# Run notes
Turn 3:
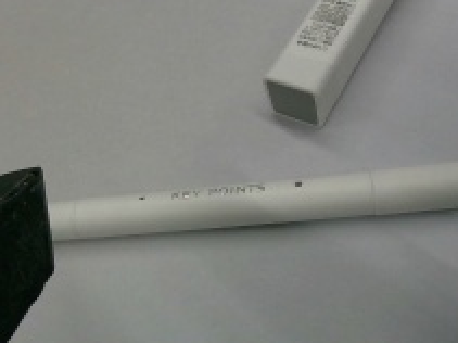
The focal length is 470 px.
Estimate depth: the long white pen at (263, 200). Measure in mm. 136 millimeters
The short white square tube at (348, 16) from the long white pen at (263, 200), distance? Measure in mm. 68 millimeters
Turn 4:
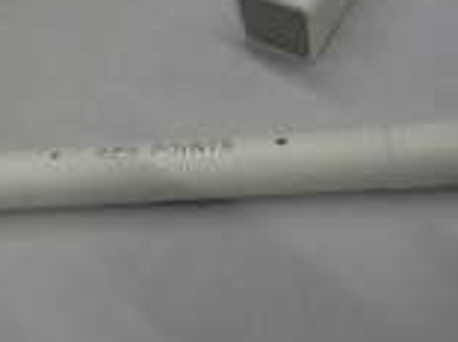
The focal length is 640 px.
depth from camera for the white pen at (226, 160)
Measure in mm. 128 millimeters
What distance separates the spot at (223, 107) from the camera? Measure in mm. 148 millimeters
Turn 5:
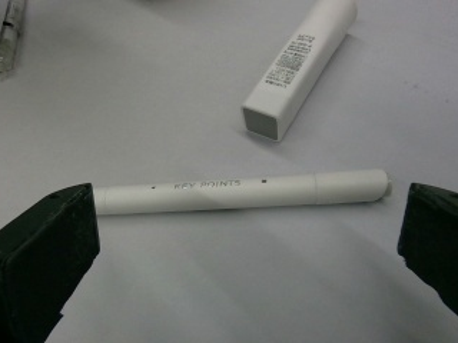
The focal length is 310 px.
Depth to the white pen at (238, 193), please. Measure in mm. 128 millimeters
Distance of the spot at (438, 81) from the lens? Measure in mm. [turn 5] 154 millimeters
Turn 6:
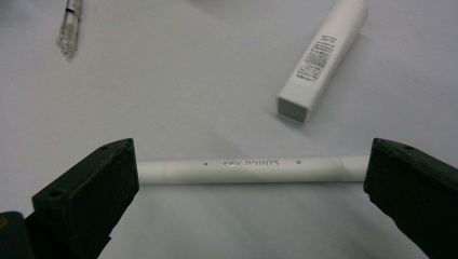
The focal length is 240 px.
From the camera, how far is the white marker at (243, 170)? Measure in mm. 121 millimeters
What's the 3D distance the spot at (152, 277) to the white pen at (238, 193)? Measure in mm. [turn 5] 49 millimeters
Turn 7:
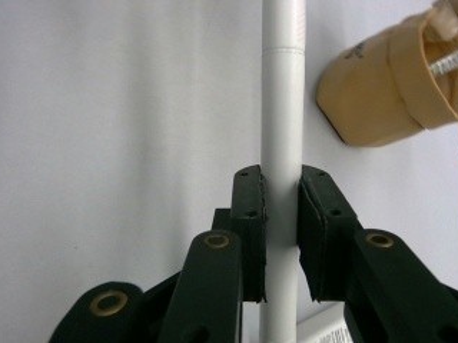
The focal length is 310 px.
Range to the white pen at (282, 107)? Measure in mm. 89 millimeters
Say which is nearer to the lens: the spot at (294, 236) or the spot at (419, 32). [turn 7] The spot at (294, 236)
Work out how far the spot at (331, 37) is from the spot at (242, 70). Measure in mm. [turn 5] 50 millimeters
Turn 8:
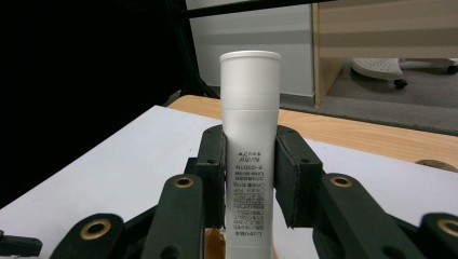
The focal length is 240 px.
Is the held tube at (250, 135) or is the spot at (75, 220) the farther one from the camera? The spot at (75, 220)
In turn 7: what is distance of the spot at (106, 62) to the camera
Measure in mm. 147 millimeters
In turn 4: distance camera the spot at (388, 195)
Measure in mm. 132 millimeters
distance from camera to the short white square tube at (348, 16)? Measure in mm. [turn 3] 152 millimeters
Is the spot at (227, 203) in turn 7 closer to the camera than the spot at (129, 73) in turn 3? Yes
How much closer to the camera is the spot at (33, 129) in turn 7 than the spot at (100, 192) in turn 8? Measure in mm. 252 millimeters
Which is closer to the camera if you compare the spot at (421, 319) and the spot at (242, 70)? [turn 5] The spot at (421, 319)
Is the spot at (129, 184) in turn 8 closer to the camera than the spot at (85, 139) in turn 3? No
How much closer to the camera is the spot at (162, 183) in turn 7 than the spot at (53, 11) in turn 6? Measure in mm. 98 millimeters
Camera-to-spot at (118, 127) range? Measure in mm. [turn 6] 159 millimeters
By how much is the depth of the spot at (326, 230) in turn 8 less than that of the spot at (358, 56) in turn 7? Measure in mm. 125 millimeters
